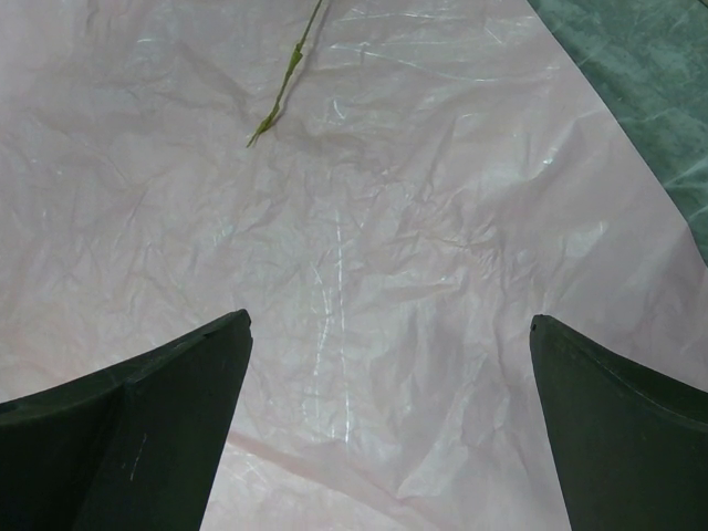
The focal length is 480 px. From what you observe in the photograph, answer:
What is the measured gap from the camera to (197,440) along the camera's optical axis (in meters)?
0.118

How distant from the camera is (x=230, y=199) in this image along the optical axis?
1.034 ft

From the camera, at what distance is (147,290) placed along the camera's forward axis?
13.54 inches

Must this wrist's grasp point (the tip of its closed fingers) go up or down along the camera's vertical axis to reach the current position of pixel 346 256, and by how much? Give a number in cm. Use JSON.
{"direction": "up", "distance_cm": 2.4}

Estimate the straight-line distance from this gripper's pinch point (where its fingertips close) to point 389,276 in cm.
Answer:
13.0

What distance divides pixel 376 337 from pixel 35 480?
22.1 centimetres

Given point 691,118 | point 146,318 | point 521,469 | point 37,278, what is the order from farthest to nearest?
point 37,278 → point 146,318 → point 521,469 → point 691,118

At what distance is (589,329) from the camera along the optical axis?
0.238m

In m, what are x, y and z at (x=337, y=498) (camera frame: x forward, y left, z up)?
(0.298, 0.009, -0.143)

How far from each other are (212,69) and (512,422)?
281 millimetres

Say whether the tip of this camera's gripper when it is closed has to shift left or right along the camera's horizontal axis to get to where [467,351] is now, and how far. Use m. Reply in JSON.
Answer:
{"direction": "right", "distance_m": 0.053}

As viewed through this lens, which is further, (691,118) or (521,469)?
(521,469)

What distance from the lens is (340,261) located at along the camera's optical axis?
0.290 m

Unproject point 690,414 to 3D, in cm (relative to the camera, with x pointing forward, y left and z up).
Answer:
(6.7, -5.1, -2.3)

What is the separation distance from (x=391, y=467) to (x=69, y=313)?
25.9 centimetres

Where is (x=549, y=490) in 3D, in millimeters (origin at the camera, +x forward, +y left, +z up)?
(247, -105, -121)

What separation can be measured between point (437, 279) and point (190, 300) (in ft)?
0.552

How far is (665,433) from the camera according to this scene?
6.6 cm

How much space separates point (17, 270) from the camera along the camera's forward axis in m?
0.386

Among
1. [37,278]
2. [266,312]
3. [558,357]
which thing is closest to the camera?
[558,357]

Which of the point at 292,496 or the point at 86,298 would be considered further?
the point at 86,298

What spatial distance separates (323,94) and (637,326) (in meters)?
0.217

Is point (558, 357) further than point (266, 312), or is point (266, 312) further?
point (266, 312)

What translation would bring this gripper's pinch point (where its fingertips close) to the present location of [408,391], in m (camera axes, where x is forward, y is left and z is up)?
(0.127, -0.021, -0.055)

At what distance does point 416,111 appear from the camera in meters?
0.267

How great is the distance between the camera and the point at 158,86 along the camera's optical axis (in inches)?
12.97

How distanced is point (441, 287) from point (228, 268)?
140 mm
